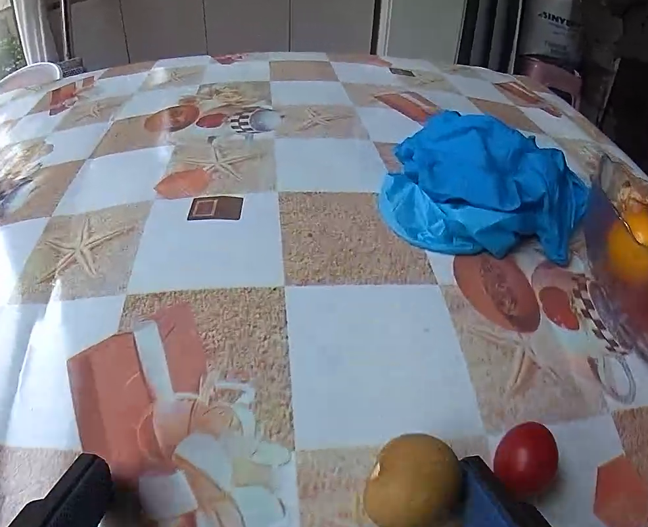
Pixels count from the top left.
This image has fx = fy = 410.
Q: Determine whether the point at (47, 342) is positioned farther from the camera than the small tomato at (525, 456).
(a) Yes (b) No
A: (a) Yes
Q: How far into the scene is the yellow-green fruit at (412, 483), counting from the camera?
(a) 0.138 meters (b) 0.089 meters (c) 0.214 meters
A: (b) 0.089 meters
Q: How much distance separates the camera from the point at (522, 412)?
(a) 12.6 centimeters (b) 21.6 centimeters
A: (a) 12.6 centimeters
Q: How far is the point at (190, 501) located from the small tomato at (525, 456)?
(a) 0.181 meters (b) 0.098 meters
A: (b) 0.098 meters
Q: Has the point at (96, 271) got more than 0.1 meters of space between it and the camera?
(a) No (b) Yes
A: (b) Yes
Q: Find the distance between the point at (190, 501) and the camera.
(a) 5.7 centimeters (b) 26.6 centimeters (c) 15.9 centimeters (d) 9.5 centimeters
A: (d) 9.5 centimeters
